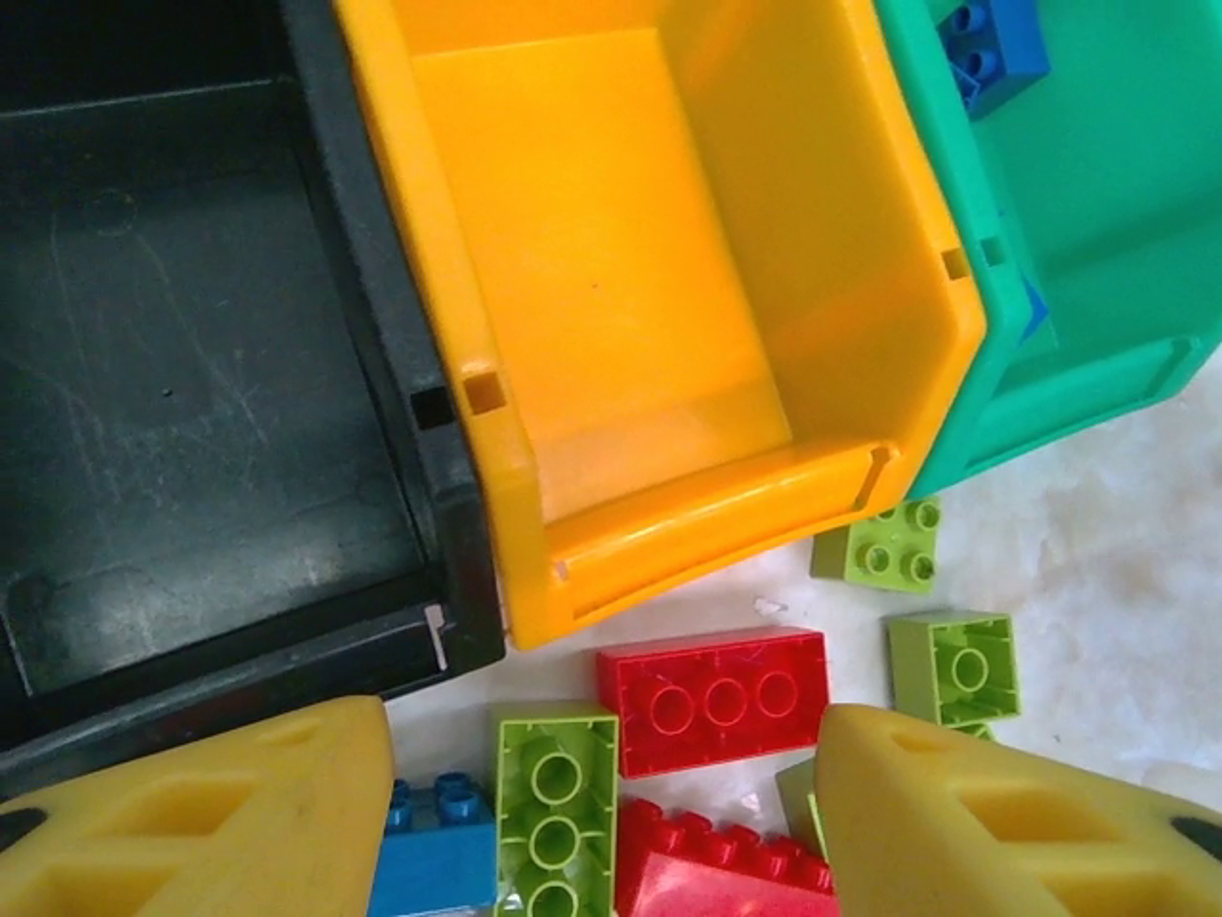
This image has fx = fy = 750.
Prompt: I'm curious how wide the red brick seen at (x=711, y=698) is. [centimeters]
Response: 3.5cm

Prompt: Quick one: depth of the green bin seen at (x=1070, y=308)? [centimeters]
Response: 27.1cm

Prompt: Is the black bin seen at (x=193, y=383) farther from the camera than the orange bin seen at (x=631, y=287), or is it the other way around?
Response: the orange bin

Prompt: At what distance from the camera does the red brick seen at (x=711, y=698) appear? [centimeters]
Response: 21.0cm

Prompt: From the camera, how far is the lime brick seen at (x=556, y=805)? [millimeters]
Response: 197mm

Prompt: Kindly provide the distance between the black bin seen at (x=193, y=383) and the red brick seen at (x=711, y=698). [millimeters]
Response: 163mm

